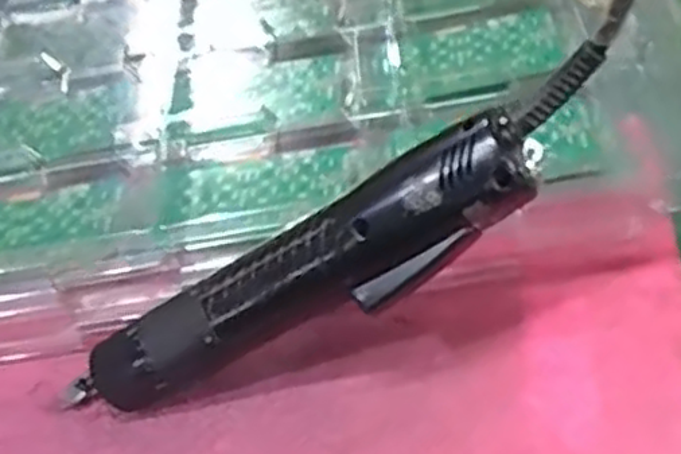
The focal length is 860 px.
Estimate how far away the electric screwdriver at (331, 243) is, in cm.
33.5
